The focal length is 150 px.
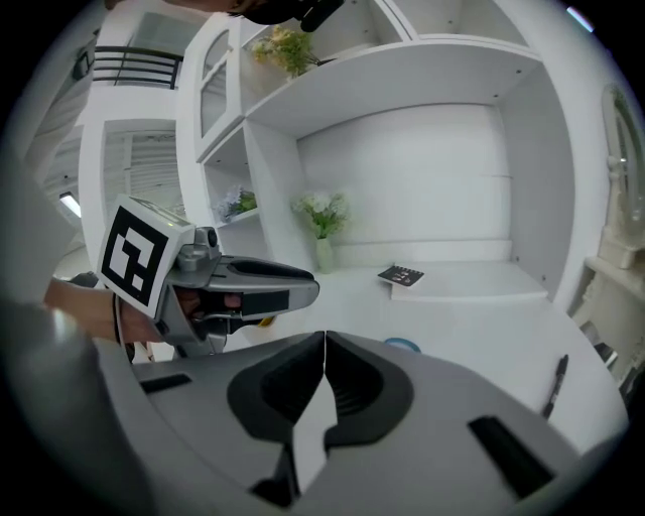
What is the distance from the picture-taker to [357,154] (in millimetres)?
434

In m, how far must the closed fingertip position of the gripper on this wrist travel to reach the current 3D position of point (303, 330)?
0.214

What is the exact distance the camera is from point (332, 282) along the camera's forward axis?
0.471 metres

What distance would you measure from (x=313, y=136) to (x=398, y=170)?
322 millimetres

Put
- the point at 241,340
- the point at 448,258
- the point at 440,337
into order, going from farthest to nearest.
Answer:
1. the point at 448,258
2. the point at 241,340
3. the point at 440,337

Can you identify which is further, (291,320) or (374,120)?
(374,120)

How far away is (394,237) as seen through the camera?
48.1cm

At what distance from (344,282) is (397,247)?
0.211m

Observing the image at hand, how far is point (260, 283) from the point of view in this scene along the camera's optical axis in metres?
0.119

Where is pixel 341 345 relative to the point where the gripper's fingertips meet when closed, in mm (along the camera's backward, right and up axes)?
(23, 16, 2)

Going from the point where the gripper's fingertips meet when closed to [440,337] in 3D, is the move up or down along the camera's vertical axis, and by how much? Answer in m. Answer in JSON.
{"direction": "down", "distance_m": 0.078}

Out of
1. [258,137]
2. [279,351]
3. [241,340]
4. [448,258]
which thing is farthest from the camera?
[448,258]

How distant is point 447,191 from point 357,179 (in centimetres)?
28.7

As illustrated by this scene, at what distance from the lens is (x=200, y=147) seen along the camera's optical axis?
0.369 m

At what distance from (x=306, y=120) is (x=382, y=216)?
1.267ft

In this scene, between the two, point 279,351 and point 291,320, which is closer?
point 279,351

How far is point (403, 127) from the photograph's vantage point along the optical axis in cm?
34.5

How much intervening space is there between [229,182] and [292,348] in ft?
2.203

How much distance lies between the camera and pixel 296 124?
37.8 cm

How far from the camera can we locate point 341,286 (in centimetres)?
43.7

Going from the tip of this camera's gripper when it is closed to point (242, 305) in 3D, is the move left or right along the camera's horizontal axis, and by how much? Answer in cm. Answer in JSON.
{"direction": "left", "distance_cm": 5.9}

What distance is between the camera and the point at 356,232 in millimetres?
530

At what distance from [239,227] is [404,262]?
0.641 meters

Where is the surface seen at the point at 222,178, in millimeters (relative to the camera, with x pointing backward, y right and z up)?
(-484, -401, 310)

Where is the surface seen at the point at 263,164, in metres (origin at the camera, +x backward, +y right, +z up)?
(-0.356, -0.168, 0.254)

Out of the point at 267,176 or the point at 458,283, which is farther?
the point at 267,176

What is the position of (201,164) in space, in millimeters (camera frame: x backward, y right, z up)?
(-415, -459, 347)
